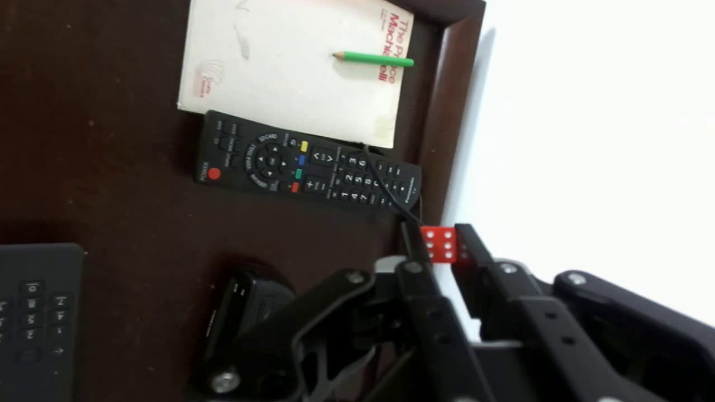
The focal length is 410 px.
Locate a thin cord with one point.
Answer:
(385, 190)

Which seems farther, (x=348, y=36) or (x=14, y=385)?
(x=348, y=36)

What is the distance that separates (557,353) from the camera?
83 mm

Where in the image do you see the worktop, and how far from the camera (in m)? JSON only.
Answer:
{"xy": [139, 223], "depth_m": 0.277}

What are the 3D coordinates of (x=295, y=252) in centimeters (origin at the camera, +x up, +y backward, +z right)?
(-4.4, -35.9, -5.7)

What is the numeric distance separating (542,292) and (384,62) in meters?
0.282

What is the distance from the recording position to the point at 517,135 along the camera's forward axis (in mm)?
420

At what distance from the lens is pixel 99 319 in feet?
0.898

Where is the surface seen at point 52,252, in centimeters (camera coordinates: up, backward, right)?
(-2.8, -23.1, -17.3)

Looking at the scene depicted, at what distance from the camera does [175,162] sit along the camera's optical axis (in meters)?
0.283

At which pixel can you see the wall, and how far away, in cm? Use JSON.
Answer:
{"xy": [604, 139], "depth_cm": 36.4}

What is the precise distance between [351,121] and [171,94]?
14.4cm

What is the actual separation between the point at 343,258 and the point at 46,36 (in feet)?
0.893

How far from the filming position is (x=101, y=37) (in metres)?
0.243

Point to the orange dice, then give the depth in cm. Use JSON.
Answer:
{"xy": [442, 245], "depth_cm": 15.8}

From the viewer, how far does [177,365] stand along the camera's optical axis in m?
0.314

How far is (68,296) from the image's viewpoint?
0.783 ft

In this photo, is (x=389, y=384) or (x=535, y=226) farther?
(x=535, y=226)

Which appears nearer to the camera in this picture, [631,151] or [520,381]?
[520,381]

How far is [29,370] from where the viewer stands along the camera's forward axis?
0.237 metres

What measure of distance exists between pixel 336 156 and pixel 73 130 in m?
0.177
